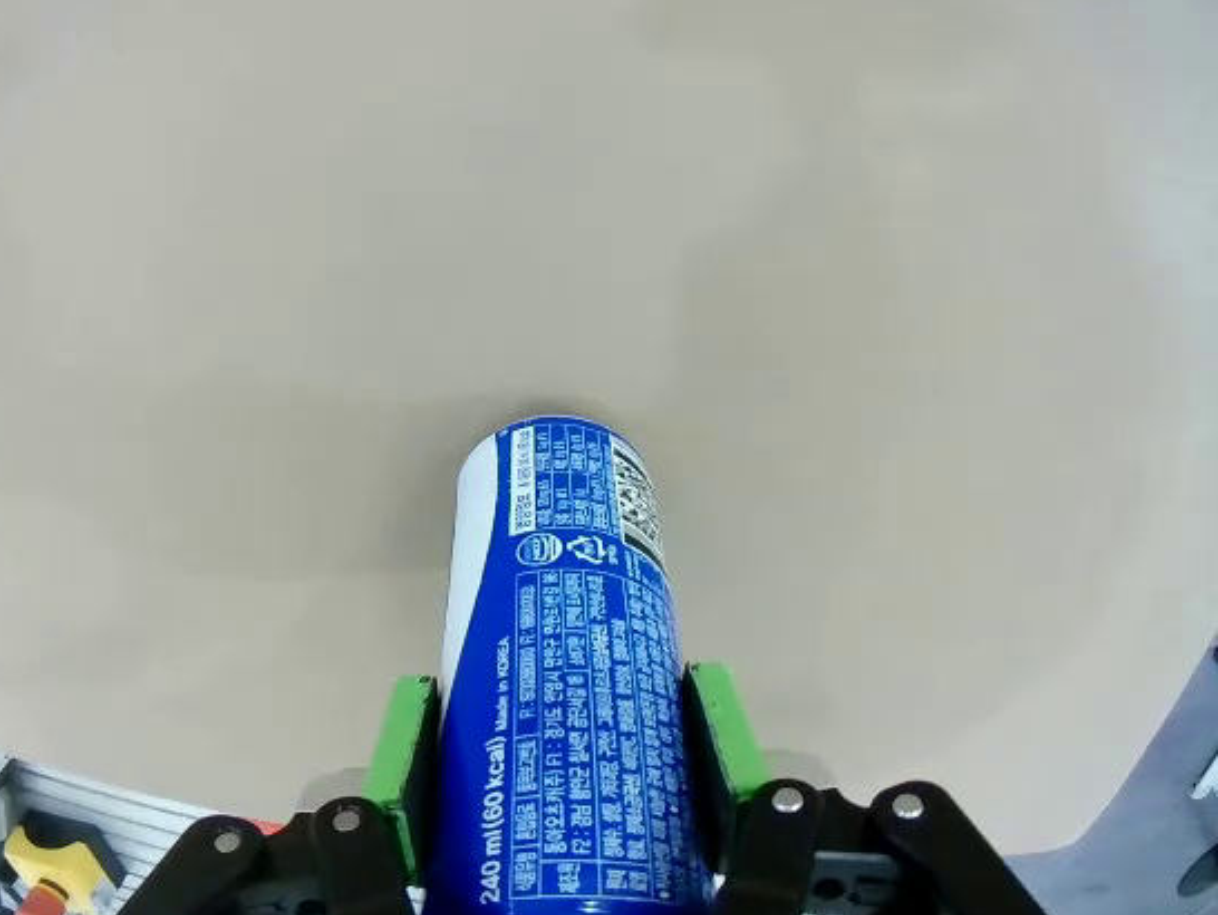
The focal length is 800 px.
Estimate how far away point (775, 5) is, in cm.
16.2
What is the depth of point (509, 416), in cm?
21.9
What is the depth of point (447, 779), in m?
0.126
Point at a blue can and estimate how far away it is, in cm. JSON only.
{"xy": [565, 842], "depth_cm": 10.6}
